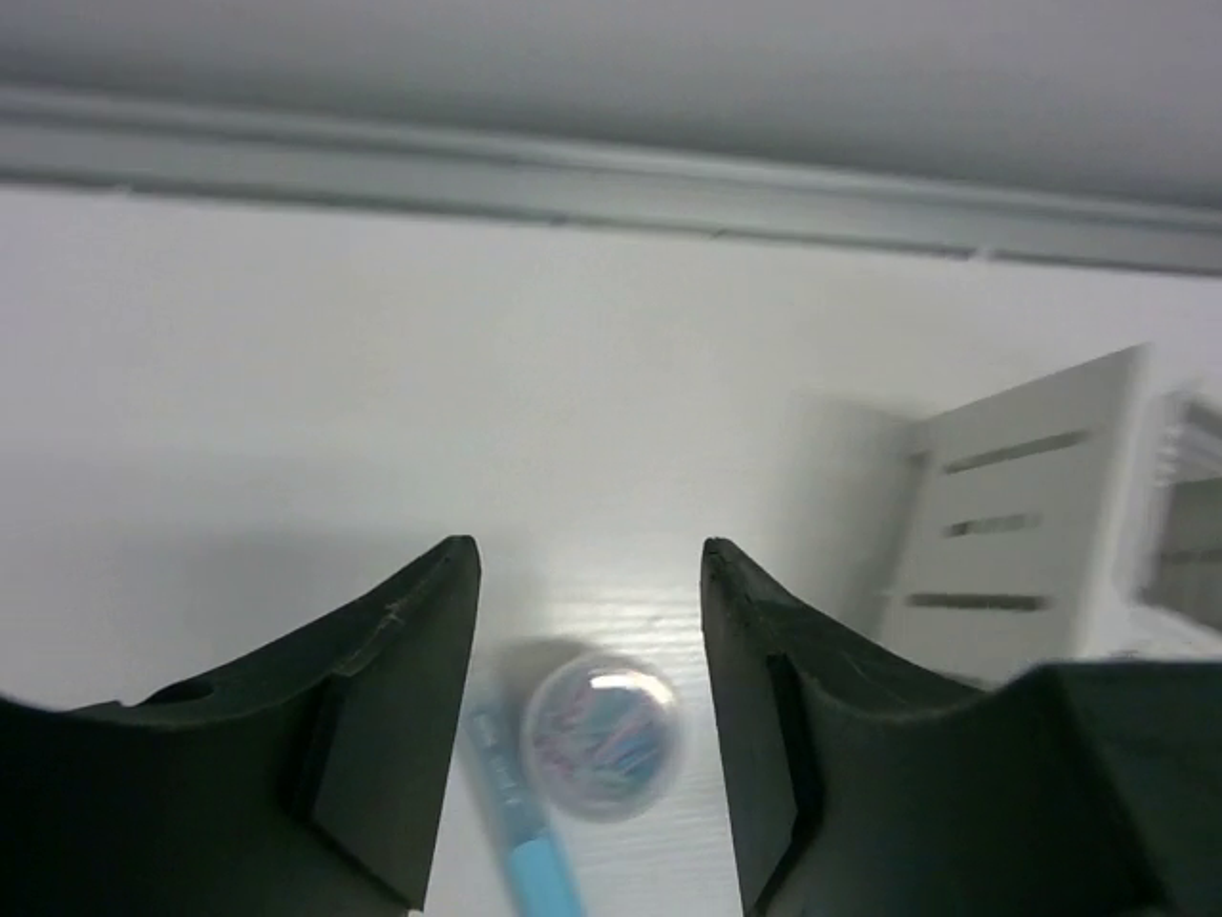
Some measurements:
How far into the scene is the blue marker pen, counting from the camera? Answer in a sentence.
The depth is 0.291 m.
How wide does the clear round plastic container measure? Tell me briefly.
The clear round plastic container: about 0.059 m.
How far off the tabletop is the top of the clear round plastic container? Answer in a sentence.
It reaches 0.046 m.
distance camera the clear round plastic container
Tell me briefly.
Roughly 0.277 m from the viewpoint.
